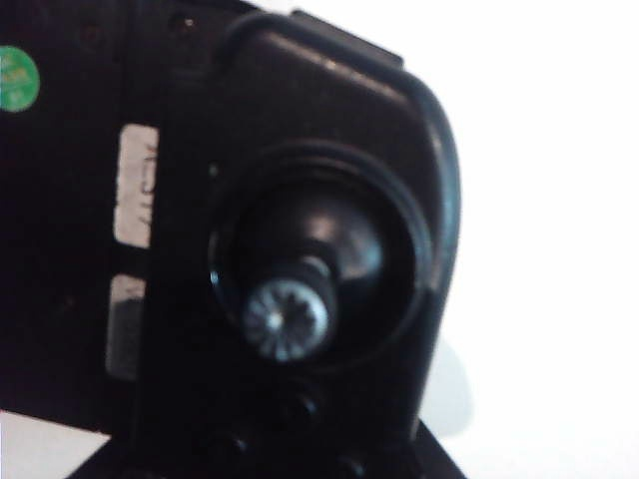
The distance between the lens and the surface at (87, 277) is 7.9 cm.
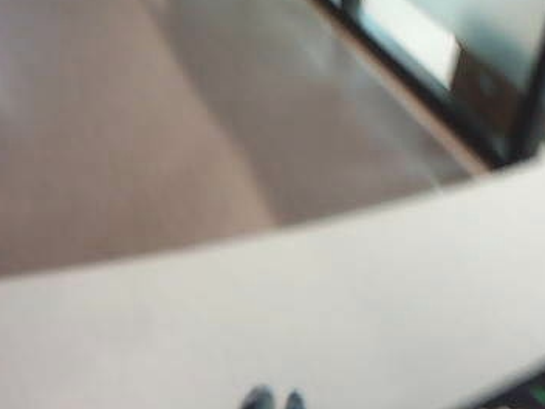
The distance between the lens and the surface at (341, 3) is 279.9 cm.
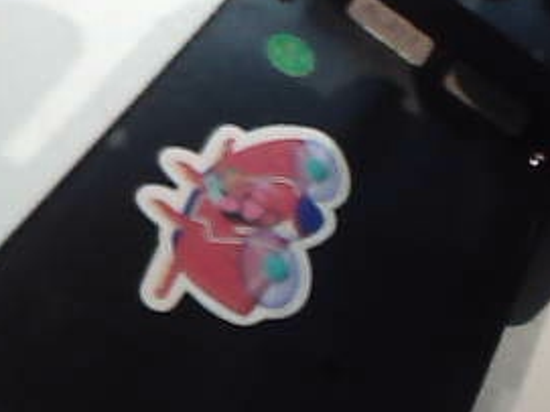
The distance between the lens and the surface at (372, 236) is 16.7 cm.
